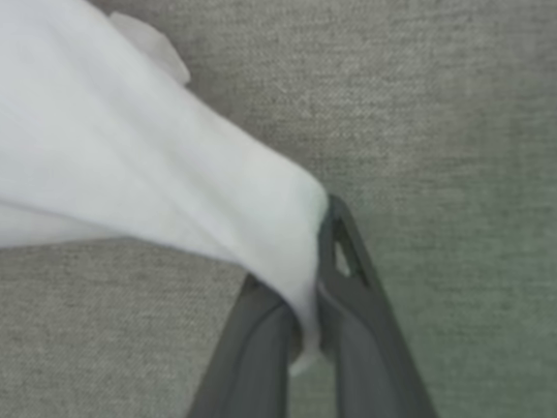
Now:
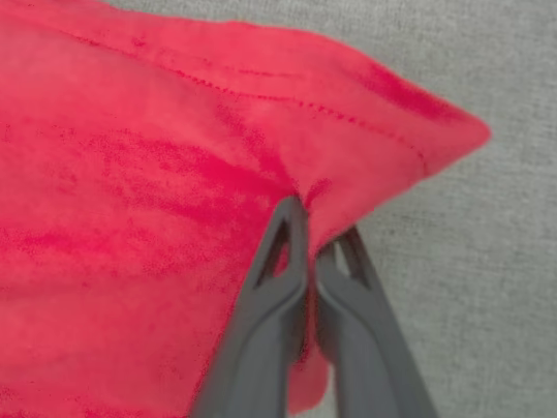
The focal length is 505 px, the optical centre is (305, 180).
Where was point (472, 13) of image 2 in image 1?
out of view
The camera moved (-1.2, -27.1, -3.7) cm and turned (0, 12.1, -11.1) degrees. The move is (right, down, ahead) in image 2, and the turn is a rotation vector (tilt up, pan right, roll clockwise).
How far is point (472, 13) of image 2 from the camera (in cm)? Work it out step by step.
Match in image 1: out of view, so can't triangulate
Depth ~ 17.6 cm
